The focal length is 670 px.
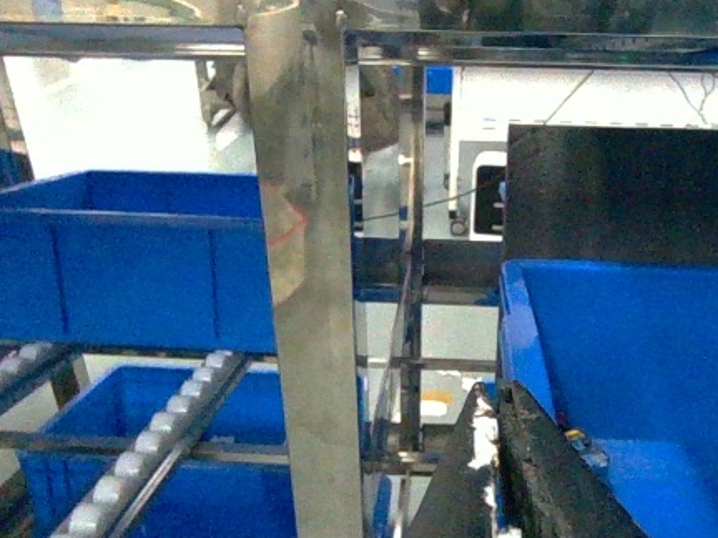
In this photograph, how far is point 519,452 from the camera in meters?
0.081

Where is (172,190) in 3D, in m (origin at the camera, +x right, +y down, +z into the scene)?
(-0.281, -0.121, 1.049)

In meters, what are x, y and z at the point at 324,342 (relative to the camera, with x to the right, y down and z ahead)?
(-0.014, 0.032, 0.298)

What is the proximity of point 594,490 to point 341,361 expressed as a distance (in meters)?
0.232

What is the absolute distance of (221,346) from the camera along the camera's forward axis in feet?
2.632

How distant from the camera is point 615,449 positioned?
564 mm

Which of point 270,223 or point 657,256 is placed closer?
point 270,223

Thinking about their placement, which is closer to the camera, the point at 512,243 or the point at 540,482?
the point at 540,482

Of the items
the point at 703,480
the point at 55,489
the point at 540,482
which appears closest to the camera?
the point at 540,482

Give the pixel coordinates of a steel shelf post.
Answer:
(303, 258)

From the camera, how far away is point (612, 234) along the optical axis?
0.536 m

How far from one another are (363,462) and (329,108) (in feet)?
0.610

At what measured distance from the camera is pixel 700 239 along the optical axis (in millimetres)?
527

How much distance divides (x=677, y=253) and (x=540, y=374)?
0.779 feet

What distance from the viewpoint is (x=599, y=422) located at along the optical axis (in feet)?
1.879

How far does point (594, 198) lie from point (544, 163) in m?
0.051

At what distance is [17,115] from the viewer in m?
0.993

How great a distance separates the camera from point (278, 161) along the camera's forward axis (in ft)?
0.859
